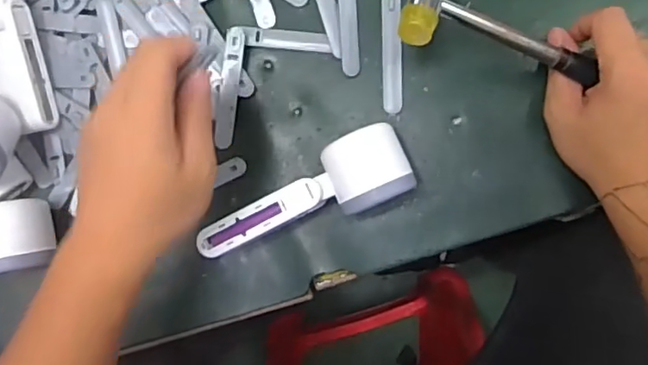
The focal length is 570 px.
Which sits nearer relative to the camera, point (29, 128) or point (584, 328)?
point (29, 128)

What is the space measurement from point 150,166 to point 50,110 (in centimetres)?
18.9

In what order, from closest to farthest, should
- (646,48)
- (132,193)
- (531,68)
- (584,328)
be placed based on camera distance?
1. (132,193)
2. (646,48)
3. (531,68)
4. (584,328)

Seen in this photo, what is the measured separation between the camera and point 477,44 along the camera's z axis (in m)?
0.442

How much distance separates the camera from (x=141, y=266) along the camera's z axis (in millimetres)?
341

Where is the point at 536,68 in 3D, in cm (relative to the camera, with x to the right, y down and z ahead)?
(15.8, -8.5, 42.8)

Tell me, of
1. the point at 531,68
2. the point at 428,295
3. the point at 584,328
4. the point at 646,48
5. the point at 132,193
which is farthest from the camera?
the point at 428,295

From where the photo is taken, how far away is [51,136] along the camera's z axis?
477 millimetres

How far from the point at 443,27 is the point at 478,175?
11.9cm

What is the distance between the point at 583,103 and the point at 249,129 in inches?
9.85

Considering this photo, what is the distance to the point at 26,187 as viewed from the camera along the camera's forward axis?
0.481 meters

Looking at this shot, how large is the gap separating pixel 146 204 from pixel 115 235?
0.085 feet

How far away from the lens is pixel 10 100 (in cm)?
45.4

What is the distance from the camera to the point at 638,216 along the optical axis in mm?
383

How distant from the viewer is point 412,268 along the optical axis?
46.77 inches

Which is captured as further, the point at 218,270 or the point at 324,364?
the point at 324,364

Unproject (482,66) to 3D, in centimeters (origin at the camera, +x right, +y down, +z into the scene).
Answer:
(12.2, -8.9, 44.2)

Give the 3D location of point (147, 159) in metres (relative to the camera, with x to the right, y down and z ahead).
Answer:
(-0.102, -0.014, 0.329)

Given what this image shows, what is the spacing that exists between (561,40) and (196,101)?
269mm

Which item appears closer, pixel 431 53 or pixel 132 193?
pixel 132 193

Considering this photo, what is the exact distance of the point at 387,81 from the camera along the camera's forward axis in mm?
455

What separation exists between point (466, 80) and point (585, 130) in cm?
9.7

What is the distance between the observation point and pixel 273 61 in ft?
1.527
